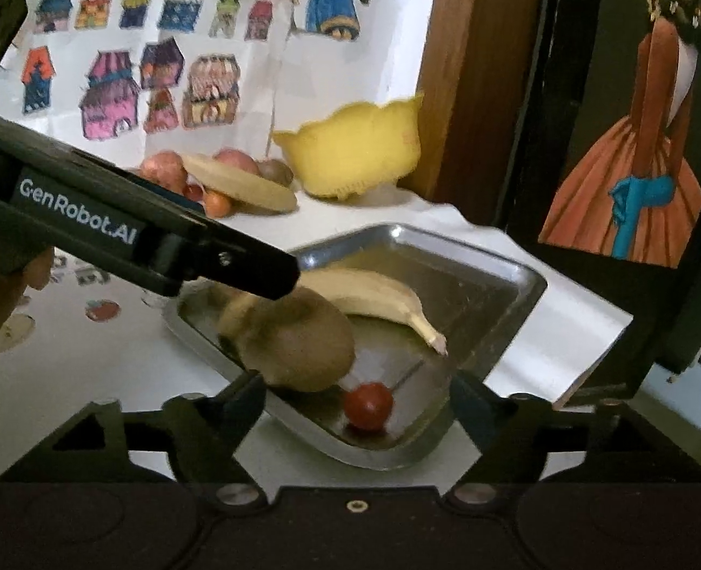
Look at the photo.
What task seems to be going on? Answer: Fruit seems to be getting moved onto or off a metal tray with a gripper.
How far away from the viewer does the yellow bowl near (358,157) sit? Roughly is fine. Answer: 46 cm
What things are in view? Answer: Gripper, metal tray, banana, brown round fruit, small red fruit, yellow container, more fruit, drawings
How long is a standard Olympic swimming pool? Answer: A standard Olympic swimming pool is 50 metres long.
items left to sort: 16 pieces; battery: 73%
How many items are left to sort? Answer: There are 16 pieces left to sort.
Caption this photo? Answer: A gripper reaches over a tray of fruit on a white-covered table, with colourful drawings behind.
